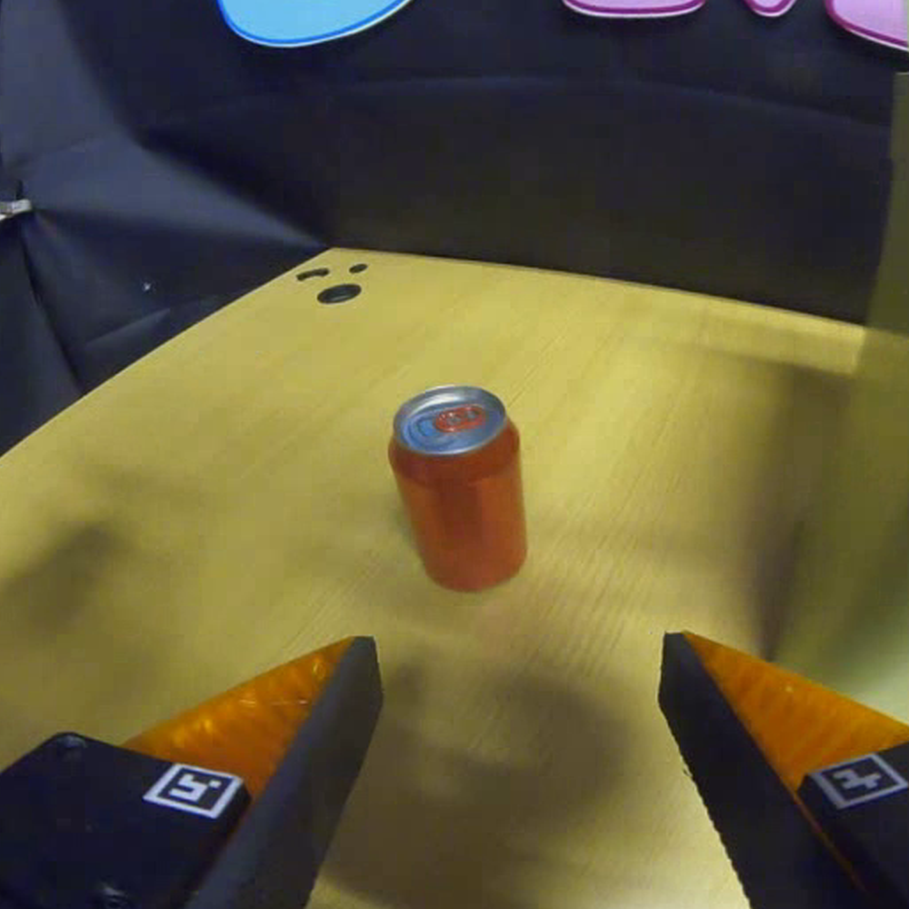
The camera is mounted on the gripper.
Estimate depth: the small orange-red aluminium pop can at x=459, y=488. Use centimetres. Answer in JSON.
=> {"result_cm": 26.3}
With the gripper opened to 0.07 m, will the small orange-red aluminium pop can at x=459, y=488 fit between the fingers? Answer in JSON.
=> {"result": true}
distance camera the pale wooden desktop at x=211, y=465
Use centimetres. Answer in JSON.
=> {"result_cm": 42.8}
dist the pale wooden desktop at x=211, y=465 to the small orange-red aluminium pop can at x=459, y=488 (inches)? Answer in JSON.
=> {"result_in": 11.0}
